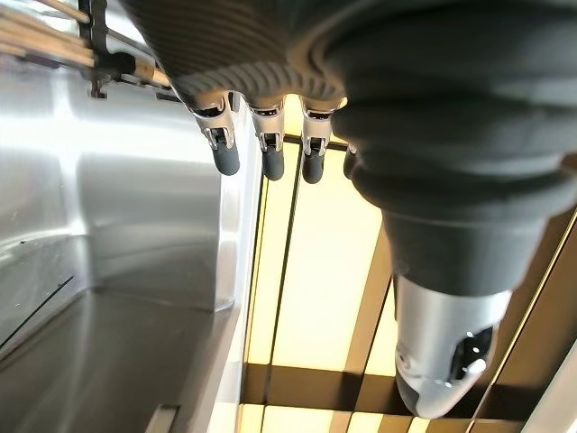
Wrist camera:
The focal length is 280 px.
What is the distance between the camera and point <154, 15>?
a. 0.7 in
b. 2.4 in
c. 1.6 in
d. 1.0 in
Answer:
b
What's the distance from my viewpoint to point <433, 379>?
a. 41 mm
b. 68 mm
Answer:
b
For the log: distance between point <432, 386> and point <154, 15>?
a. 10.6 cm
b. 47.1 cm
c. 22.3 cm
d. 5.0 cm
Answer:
a
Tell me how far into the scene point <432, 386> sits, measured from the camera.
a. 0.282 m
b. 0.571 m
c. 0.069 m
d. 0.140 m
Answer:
c
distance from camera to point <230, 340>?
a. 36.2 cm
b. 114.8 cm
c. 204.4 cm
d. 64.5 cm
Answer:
a
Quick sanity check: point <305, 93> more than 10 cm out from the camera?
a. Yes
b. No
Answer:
b
